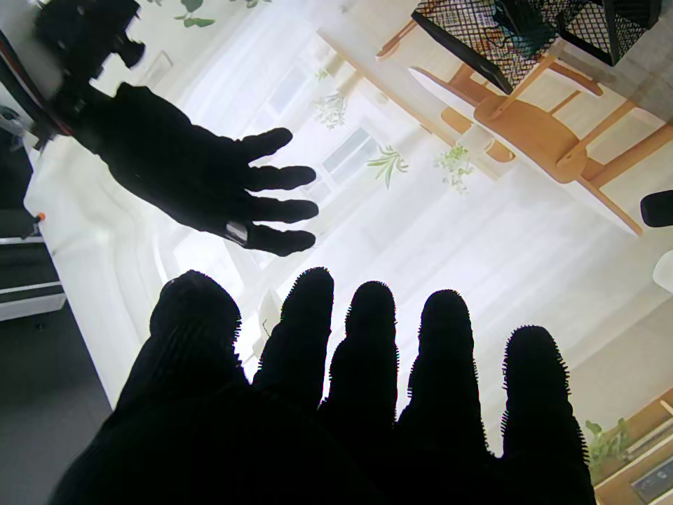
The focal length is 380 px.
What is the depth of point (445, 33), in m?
0.313
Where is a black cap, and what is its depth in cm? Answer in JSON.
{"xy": [663, 205], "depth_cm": 18.0}
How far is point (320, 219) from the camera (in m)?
0.631
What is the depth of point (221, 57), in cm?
85.2
